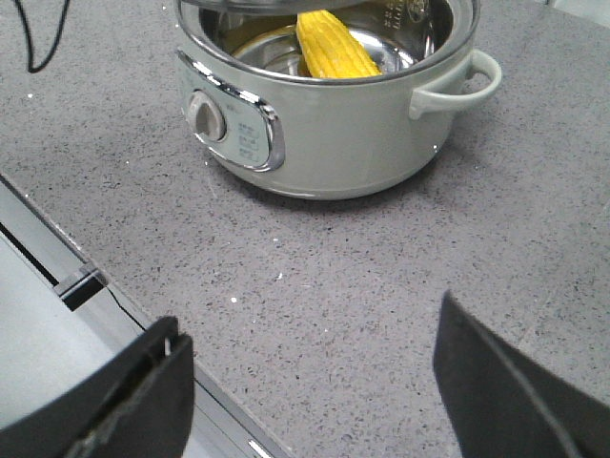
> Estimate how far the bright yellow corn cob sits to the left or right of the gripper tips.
right 2cm
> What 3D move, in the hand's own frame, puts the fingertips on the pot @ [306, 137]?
left 0cm, up 1cm, forward 23cm
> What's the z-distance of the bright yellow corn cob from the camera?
about 40cm
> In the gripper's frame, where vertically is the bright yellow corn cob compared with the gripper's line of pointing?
up 6cm
